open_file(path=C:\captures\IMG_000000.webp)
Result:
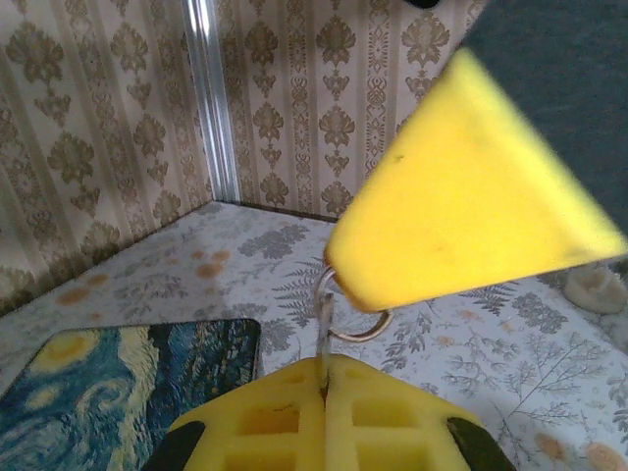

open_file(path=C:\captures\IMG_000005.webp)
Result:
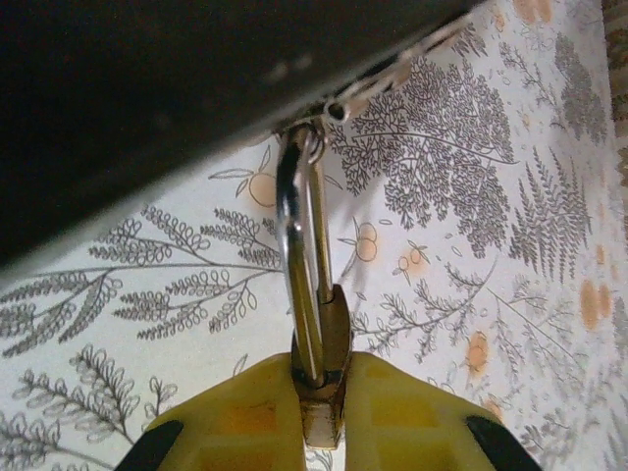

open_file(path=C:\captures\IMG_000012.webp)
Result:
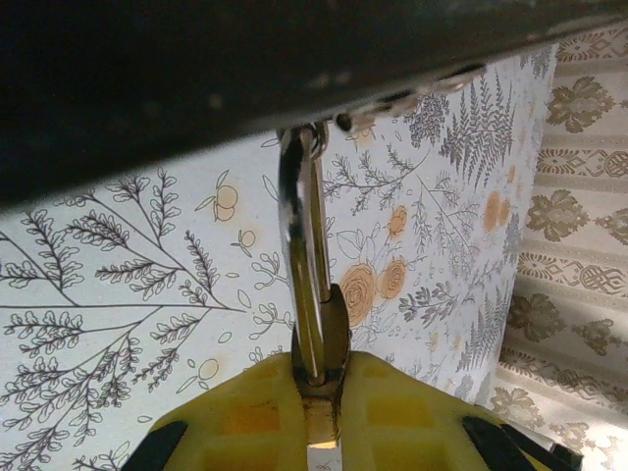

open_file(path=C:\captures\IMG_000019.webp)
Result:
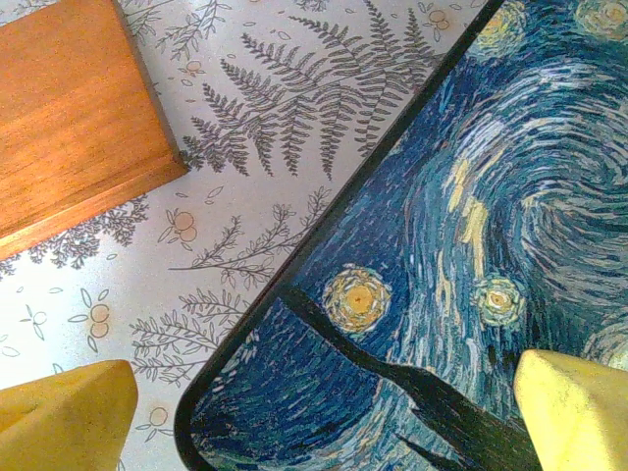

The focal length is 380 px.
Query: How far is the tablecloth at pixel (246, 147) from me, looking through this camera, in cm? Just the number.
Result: 20.4
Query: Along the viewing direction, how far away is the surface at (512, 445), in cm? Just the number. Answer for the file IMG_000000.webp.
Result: 30.9
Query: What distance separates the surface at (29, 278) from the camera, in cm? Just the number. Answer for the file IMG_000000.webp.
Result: 51.7
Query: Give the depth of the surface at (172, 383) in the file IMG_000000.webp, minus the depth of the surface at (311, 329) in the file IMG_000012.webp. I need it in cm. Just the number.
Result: 18.9
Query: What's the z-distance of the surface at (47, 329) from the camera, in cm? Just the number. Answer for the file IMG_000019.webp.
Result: 19.1
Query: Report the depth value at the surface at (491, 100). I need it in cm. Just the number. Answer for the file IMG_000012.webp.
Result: 31.9
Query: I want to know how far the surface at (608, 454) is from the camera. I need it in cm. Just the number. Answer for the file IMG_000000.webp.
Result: 30.0
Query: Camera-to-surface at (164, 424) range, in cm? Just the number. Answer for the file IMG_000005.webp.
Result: 6.3
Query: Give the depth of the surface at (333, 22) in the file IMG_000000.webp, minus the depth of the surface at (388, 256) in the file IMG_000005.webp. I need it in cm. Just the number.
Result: 44.2
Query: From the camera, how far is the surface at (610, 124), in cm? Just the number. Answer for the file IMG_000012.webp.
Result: 46.0
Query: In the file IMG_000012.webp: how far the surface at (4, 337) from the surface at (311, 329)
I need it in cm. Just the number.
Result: 8.6
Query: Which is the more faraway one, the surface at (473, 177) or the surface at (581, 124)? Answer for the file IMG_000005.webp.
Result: surface at (581, 124)
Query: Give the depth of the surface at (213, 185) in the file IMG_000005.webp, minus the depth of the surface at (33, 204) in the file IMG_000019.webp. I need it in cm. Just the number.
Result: -7.8
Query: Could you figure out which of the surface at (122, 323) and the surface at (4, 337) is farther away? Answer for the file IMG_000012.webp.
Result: surface at (122, 323)
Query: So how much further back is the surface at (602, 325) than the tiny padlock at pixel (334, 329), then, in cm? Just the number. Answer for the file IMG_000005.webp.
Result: 23.6
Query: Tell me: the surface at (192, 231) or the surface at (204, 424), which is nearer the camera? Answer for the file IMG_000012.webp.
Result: surface at (204, 424)
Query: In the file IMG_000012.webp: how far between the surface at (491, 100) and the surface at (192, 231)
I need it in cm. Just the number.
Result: 28.6
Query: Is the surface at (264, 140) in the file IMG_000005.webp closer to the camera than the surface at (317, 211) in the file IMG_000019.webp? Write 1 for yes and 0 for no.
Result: 1
